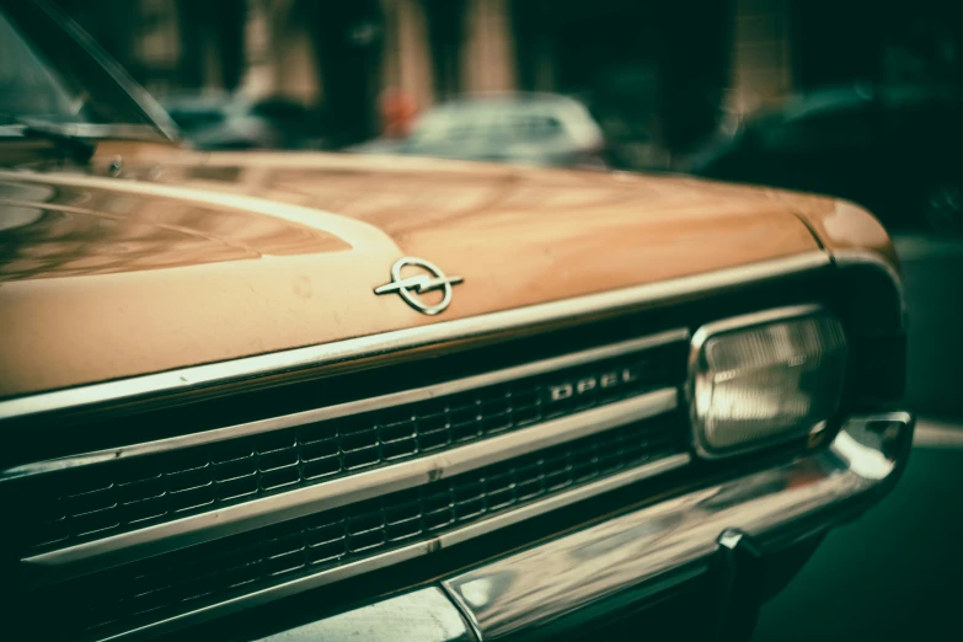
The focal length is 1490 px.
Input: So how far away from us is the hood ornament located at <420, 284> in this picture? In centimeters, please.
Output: 154.9 centimeters.
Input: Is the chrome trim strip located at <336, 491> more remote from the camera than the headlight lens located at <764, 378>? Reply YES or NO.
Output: NO.
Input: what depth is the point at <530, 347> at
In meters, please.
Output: 1.659 meters.
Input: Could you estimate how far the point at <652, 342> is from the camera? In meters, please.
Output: 1.750 meters.
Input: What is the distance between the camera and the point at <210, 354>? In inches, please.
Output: 56.2 inches.
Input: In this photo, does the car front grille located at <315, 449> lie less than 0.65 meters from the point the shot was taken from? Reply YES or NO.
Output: NO.
